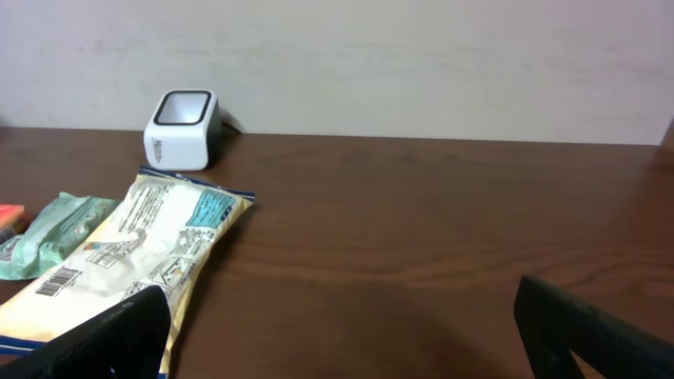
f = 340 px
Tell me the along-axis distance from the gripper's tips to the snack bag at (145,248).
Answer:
Moving straight along its axis, the tool tip reaches the level of the snack bag at (145,248) after 18.0 centimetres.
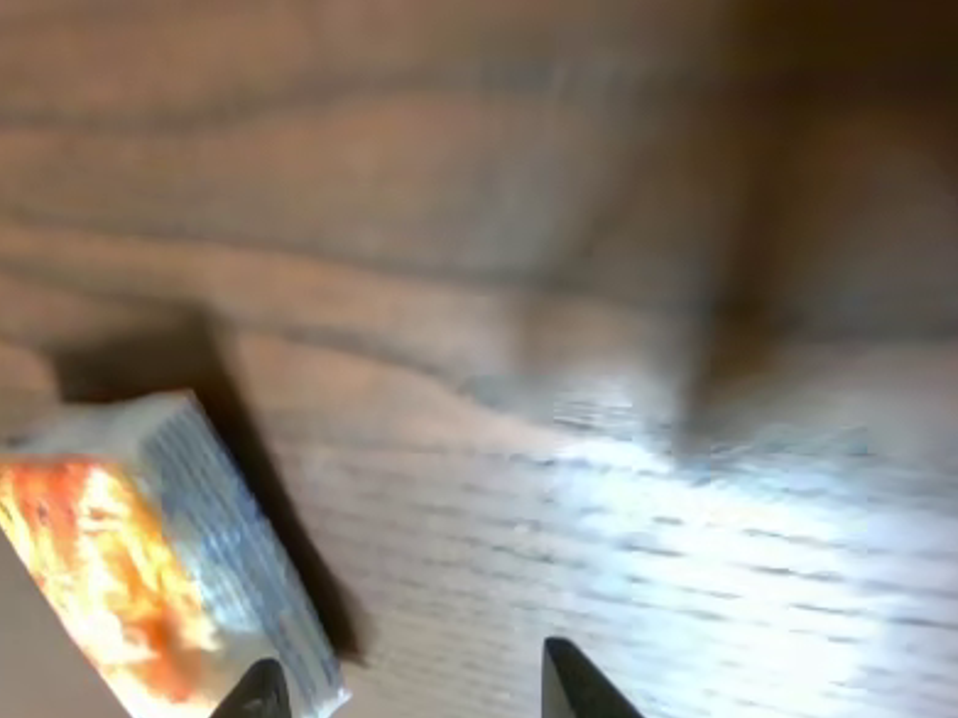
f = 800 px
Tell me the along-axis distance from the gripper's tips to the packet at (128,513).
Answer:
Moving straight along its axis, the tool tip reaches the level of the packet at (128,513) after 4.6 centimetres.
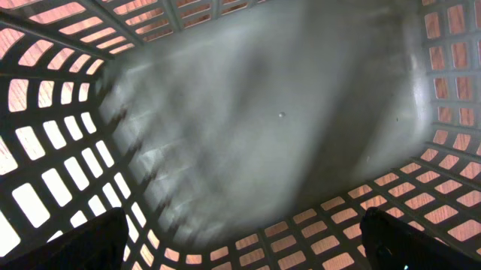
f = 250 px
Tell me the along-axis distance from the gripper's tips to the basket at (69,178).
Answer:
Moving straight along its axis, the tool tip reaches the level of the basket at (69,178) after 7.1 centimetres.
